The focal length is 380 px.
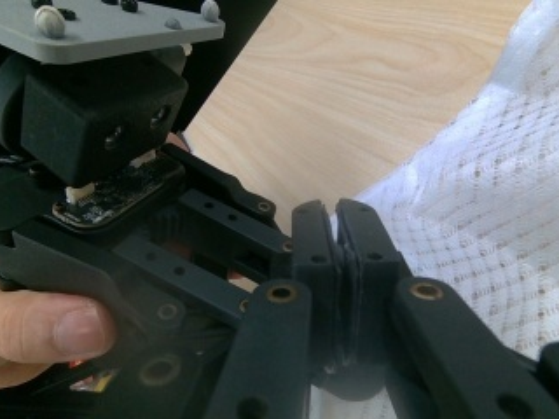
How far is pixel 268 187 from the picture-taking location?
25.4 cm

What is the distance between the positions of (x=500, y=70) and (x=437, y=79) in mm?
48

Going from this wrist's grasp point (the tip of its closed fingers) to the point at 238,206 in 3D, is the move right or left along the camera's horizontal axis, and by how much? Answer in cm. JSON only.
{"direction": "left", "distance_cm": 2.9}

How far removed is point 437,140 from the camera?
17.6 centimetres

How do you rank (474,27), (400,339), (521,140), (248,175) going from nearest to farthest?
(400,339), (521,140), (474,27), (248,175)

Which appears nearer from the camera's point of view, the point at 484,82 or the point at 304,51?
the point at 484,82

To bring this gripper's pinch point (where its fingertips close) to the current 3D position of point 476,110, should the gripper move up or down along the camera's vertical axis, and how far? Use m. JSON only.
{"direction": "up", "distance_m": 0.050}

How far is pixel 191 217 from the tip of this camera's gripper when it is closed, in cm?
4.9

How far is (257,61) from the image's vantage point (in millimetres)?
337

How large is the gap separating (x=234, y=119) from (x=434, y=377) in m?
0.29

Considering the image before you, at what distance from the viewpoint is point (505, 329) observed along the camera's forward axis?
13.0 cm

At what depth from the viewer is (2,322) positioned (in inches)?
3.74

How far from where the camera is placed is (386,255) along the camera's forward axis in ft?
0.24

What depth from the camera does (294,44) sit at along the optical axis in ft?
1.00

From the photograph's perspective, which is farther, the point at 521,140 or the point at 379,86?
the point at 379,86

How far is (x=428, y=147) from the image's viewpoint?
179 mm

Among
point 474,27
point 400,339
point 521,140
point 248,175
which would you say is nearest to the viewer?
point 400,339

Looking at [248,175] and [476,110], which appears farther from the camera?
[248,175]

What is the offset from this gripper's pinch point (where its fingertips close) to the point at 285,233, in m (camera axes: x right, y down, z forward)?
(-0.010, 0.008, 0.114)

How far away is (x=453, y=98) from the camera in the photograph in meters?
0.18

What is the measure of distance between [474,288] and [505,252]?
0.059ft

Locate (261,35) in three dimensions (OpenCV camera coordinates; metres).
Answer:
(-0.016, -0.161, 0.351)

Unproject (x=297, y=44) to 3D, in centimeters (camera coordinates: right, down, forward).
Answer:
(1.5, -13.1, 30.1)

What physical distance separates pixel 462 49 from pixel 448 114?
0.04 m

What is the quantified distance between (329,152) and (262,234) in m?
0.11

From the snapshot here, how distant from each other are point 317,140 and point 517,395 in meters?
0.21

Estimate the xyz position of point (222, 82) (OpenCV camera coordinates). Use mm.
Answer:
(-54, -121, 366)
